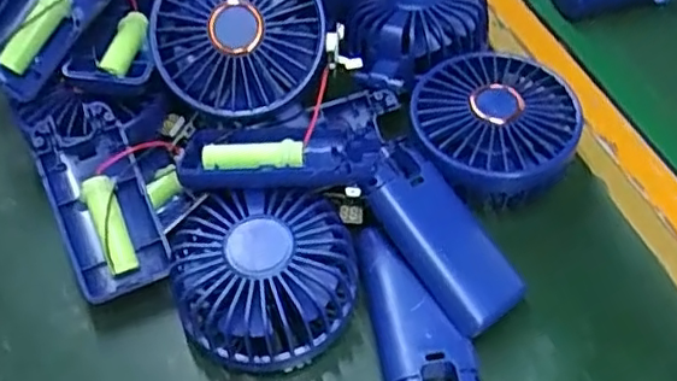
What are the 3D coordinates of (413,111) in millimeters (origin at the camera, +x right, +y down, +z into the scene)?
(39, -41, 368)

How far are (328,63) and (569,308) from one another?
168 mm

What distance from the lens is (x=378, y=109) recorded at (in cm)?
39.4

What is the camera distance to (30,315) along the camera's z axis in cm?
34.9

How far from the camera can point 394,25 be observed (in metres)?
0.396

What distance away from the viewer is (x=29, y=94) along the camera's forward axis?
367mm

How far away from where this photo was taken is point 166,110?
1.242 feet

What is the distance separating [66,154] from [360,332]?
6.73 inches

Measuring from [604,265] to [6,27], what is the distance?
328 millimetres

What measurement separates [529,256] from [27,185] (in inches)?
10.96

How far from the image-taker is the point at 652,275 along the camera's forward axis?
347 mm

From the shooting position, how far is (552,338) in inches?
13.06

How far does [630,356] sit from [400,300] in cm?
10.8

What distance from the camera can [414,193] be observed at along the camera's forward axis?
334mm

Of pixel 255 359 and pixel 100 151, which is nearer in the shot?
pixel 255 359

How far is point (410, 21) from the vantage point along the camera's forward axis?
399 mm

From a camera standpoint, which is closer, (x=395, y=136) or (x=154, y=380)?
(x=154, y=380)

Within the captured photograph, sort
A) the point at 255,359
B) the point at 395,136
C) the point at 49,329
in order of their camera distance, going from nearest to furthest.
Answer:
the point at 255,359
the point at 49,329
the point at 395,136

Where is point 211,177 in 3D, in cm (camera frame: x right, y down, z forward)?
(-5.8, -0.6, 32.4)

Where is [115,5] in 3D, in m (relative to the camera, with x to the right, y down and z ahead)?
(-0.121, -0.100, 0.382)

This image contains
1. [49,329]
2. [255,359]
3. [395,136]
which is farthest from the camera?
[395,136]

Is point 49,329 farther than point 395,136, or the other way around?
point 395,136

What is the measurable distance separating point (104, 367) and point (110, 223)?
6.8 cm
